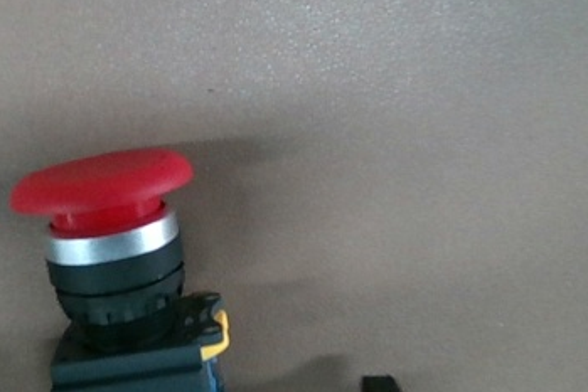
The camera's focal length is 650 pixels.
Operator: The red button near (101,194) is how far from the camera?
Robot: About 0.14 metres
Operator: Tell me how long the red button near (101,194) is, end to end.
Robot: About 0.04 metres
